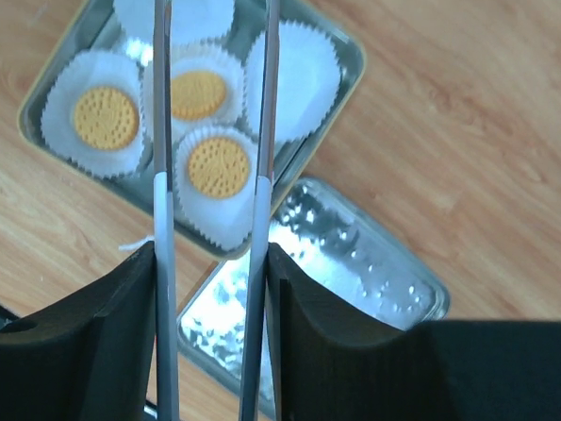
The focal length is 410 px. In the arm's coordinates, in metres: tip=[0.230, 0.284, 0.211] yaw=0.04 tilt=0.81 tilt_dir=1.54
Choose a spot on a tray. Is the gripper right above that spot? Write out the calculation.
Tray: pixel (95, 30)
Spot straight below the gripper: (207, 209)
Gap right in the image ≈ -0.082 m
Gap up in the image ≈ 0.134 m
Image right, in the arm's axes = (cos(yaw), sin(yaw)) = (cos(0.04), sin(0.04)) = (0.999, 0.040)
Image up, in the arm's axes = (-sin(yaw), cos(yaw)) = (-0.040, 0.999)
Move = gap right * image right + gap up * image up = -0.082 * (0.999, 0.040) + 0.134 * (-0.040, 0.999) = (-0.087, 0.131) m
Target = tip + move = (0.230, 0.284) + (-0.087, 0.131) = (0.143, 0.415) m
Distance to move = sqrt((-0.087)^2 + 0.131^2) = 0.157 m
Lined up (within 0.02 m)? 0.157 >= 0.02, so no
